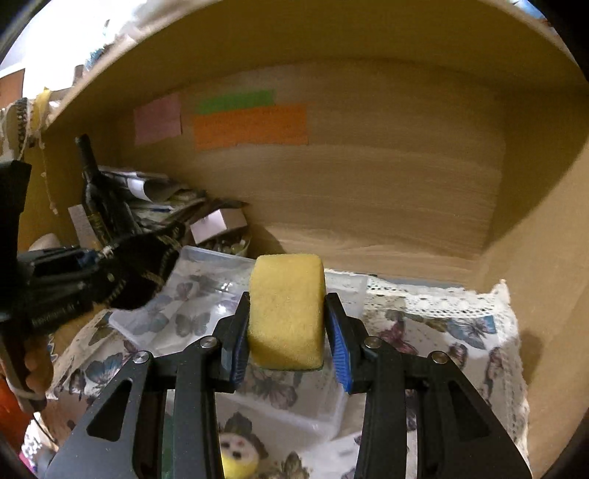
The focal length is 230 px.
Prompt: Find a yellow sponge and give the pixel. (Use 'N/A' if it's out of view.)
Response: (287, 309)

